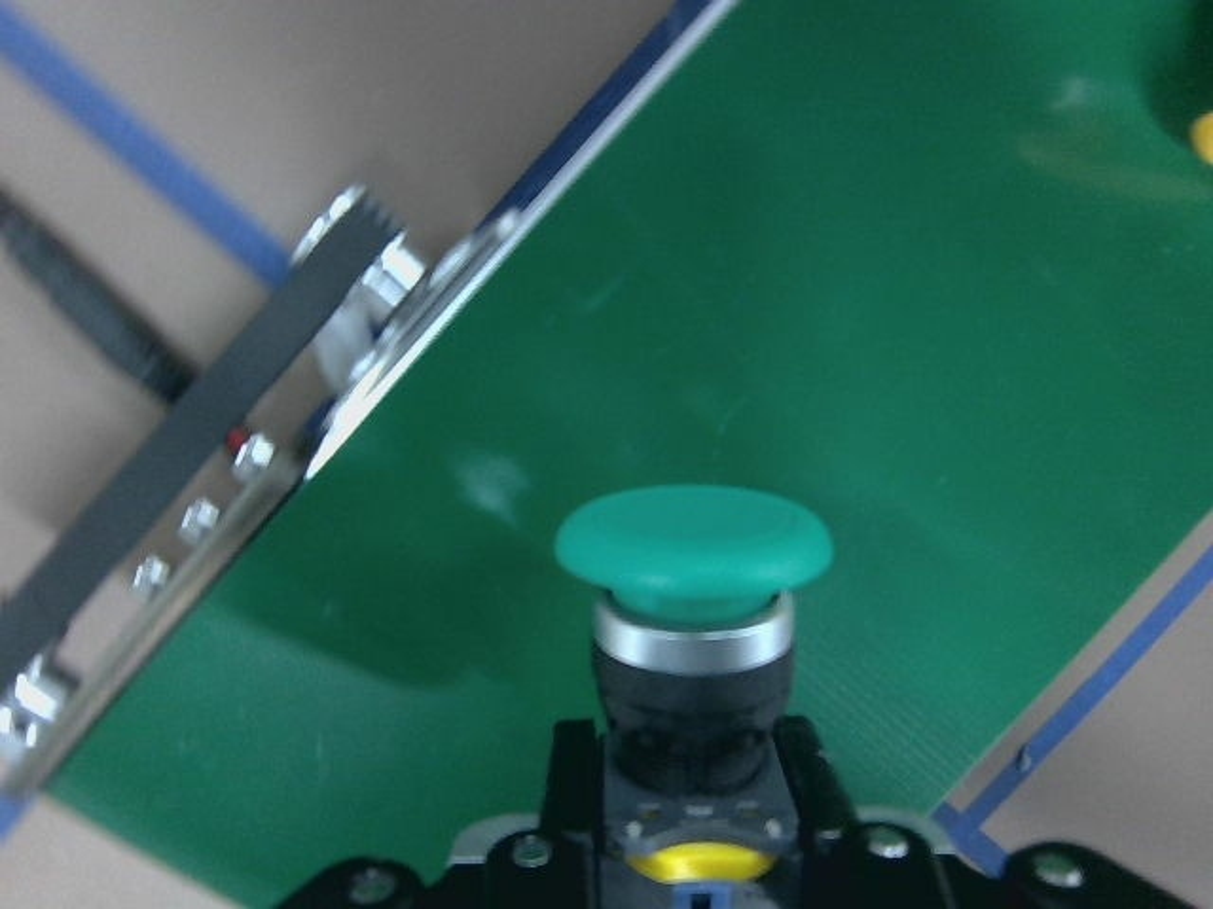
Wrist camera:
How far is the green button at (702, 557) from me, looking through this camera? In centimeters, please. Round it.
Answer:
roughly 12 cm
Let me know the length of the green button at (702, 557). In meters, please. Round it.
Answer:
roughly 0.04 m
